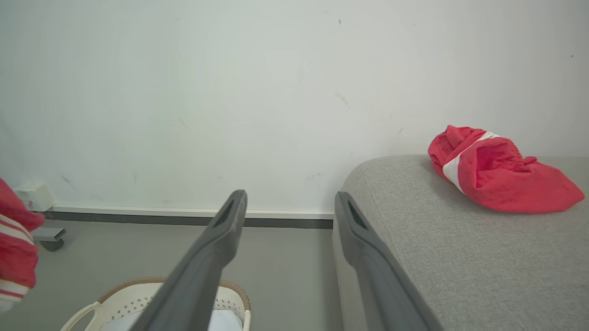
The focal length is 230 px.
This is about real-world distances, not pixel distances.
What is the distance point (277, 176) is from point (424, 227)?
17.90 inches

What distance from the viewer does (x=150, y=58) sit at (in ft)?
1.726

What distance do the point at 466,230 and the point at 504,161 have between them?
10.7 centimetres

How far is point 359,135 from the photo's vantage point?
0.599 meters

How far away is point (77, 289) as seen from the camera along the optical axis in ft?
1.897

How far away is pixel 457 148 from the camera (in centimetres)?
32.6

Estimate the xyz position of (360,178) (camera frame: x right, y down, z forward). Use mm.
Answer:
(131, -10, 447)

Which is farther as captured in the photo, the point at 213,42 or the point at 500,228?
the point at 213,42

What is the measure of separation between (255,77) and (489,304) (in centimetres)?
57.0

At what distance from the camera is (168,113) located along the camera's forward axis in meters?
0.595

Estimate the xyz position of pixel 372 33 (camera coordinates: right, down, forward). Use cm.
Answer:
(16.9, -32.4, 47.8)

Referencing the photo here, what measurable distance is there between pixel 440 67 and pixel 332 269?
1.879 feet

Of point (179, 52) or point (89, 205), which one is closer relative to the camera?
point (179, 52)

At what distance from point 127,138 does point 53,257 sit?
0.461m

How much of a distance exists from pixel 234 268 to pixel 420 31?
2.439 feet

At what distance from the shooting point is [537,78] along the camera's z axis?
0.494 metres

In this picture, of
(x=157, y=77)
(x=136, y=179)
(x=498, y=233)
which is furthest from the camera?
(x=136, y=179)

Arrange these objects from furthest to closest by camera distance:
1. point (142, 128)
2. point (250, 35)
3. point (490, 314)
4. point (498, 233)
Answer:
1. point (142, 128)
2. point (250, 35)
3. point (498, 233)
4. point (490, 314)

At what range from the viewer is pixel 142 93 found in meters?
0.569

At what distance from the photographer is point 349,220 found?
86 mm

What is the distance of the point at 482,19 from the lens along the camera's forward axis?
0.446 m

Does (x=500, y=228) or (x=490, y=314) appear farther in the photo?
(x=500, y=228)

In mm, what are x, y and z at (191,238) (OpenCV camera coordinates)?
(-342, 185, 742)
